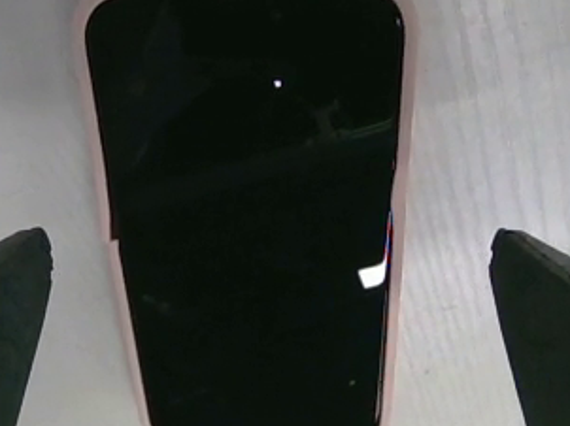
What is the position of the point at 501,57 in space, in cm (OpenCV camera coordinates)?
(5.1, -3.7, 17.3)

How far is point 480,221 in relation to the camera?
20.1 cm

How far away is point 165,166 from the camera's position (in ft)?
0.584

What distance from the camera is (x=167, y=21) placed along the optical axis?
0.519 ft

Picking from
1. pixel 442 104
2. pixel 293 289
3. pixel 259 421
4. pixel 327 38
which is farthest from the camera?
pixel 259 421

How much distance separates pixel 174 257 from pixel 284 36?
0.066 meters

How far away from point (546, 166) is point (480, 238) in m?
0.027

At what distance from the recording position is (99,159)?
0.182 meters

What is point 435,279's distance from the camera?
0.213m

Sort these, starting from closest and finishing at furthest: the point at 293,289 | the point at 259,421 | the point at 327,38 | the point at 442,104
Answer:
the point at 327,38 < the point at 442,104 < the point at 293,289 < the point at 259,421

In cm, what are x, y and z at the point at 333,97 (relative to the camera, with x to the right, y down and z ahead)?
(1.1, -2.7, 16.7)

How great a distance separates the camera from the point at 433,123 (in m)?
0.183

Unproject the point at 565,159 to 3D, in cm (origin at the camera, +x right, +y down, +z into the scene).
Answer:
(7.2, -1.4, 19.0)

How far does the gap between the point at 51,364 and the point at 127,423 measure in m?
0.034

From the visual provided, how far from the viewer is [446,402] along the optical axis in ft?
0.795

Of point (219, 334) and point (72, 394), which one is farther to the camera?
point (72, 394)

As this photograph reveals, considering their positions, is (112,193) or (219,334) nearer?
(112,193)

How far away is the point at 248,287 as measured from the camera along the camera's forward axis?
20.0 cm

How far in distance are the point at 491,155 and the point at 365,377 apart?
0.247 ft

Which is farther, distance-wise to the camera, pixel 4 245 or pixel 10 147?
pixel 10 147

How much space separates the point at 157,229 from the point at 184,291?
0.070 feet

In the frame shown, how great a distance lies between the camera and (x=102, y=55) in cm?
16.2

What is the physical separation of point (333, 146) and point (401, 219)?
1.17 inches
